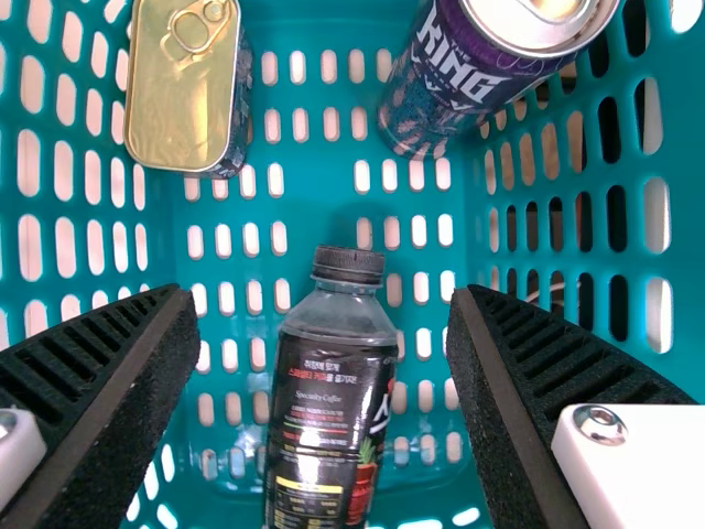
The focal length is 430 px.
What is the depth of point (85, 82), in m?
0.199
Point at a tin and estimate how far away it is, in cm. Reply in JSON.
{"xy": [182, 105], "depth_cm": 22.3}
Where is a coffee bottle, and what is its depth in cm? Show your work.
Location: (326, 414)
Edges: (272, 384), (390, 398)
Span in the image = √((390 − 272)² + (398 − 384)²) = 119 px
Actual span ≈ 6.2 cm
Depth = focal length × actual span ÷ span in the image = 430 × 6.2 ÷ 119 = 22.4 cm
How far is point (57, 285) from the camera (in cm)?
18.0
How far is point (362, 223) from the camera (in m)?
0.280
